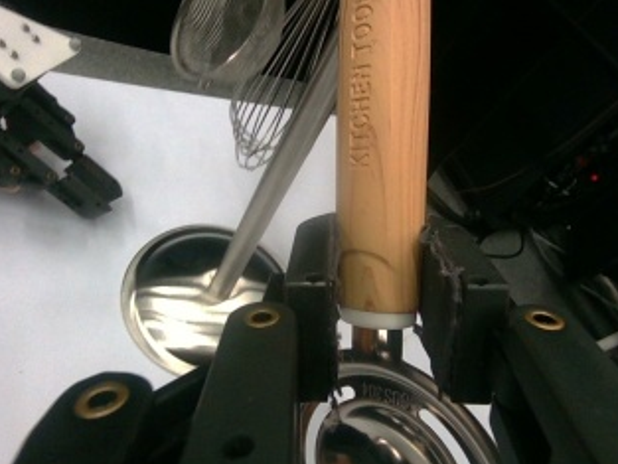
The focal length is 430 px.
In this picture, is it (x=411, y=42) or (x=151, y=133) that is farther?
(x=151, y=133)

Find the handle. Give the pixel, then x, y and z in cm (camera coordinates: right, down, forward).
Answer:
[382, 143], at (1.6, -1.9, 9.2)

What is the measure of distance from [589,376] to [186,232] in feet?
1.214

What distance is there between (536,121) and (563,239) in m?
0.759

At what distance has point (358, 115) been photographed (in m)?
0.094

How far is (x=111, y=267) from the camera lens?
35.1cm

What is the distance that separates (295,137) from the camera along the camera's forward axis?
0.238 m

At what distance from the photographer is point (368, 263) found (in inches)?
3.71

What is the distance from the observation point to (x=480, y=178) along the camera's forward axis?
5.248 feet

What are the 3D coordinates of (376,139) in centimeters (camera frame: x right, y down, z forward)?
(1.5, -2.0, 9.3)

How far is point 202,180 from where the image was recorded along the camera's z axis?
0.443 meters

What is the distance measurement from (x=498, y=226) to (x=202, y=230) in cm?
155.6

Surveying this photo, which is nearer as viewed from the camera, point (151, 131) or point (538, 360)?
point (538, 360)

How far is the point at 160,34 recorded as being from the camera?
1.298 meters

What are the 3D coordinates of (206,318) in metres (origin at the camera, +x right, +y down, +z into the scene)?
(-0.082, 0.070, 0.351)

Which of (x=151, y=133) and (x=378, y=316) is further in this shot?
(x=151, y=133)

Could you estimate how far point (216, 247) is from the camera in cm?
39.4

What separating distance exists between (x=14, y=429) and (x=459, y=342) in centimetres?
29.7
